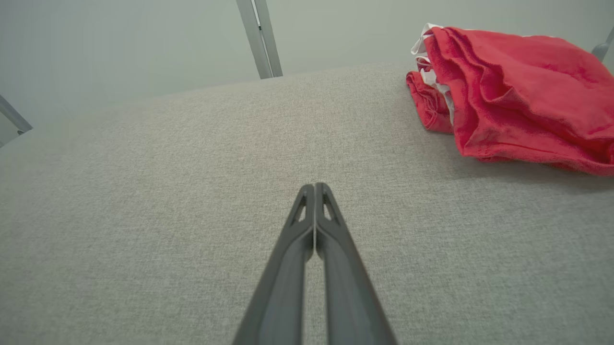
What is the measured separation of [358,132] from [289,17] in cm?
56.3

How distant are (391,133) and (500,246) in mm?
129

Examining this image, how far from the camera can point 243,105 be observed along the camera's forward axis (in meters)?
0.33

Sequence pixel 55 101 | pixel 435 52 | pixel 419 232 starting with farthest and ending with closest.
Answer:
pixel 55 101 > pixel 435 52 > pixel 419 232

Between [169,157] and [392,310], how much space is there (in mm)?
260

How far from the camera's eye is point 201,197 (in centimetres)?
21.3

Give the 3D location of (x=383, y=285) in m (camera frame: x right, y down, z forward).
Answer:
(0.047, 0.070, 0.143)

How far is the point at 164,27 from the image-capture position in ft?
2.15

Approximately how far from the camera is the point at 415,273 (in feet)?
0.47

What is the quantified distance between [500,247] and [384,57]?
682mm

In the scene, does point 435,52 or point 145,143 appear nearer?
point 435,52

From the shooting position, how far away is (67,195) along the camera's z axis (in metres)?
0.25

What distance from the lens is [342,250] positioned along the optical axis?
2.70 inches

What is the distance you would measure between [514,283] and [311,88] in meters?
0.30

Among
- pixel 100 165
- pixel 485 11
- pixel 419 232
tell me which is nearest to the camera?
pixel 419 232

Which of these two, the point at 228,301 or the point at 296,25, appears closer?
the point at 228,301

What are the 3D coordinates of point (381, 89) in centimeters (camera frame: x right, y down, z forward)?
(9.8, -10.7, 30.9)

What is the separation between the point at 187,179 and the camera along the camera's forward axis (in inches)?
9.17

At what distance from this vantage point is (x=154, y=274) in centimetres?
17.1

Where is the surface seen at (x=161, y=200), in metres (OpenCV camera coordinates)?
(-0.135, 0.028, 0.219)

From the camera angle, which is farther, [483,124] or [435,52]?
[435,52]

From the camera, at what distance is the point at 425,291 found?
0.14 m

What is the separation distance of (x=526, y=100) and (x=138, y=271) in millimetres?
293
